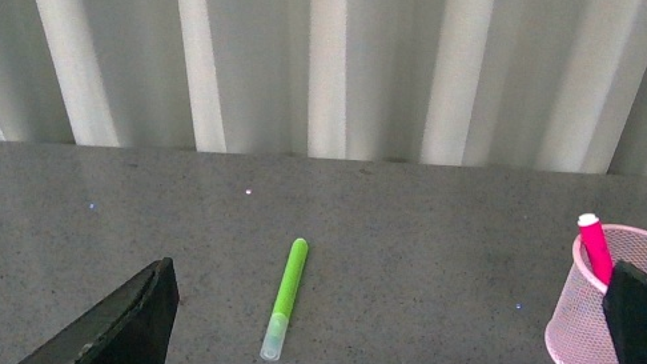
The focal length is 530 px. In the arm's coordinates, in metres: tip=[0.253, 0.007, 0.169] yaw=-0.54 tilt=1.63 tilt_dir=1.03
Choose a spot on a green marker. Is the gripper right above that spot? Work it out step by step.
Green marker: at (272, 348)
Where the gripper would land: below the picture
Error right in the picture ≈ -0.055 m
Error up in the picture ≈ 0.229 m
Picture right, in the arm's axes = (cos(yaw), sin(yaw)) = (cos(-0.54), sin(-0.54)) = (0.858, -0.514)
Picture up, in the arm's axes = (-sin(yaw), cos(yaw)) = (0.514, 0.858)
Move = error right × picture right + error up × picture up = -0.055 × (0.858, -0.514) + 0.229 × (0.514, 0.858) = (0.071, 0.225) m
Goal = tip + move = (0.253, 0.007) + (0.071, 0.225) = (0.324, 0.232) m
Length of the move = √(0.071² + 0.225²) = 0.236 m
Lined up (within 0.02 m)? 0.236 ≥ 0.02, so no
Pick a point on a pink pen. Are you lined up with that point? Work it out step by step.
Pink pen: at (594, 239)
Where the gripper would land: below the picture
Error right in the picture ≈ 0.165 m
Error up in the picture ≈ 0.212 m
Picture right, in the arm's axes = (cos(yaw), sin(yaw)) = (cos(-0.54), sin(-0.54)) = (0.858, -0.514)
Picture up, in the arm's axes = (-sin(yaw), cos(yaw)) = (0.514, 0.858)
Move = error right × picture right + error up × picture up = 0.165 × (0.858, -0.514) + 0.212 × (0.514, 0.858) = (0.251, 0.097) m
Goal = tip + move = (0.253, 0.007) + (0.251, 0.097) = (0.504, 0.104) m
Length of the move = √(0.251² + 0.097²) = 0.269 m
Lined up (within 0.02 m)? 0.269 ≥ 0.02, so no
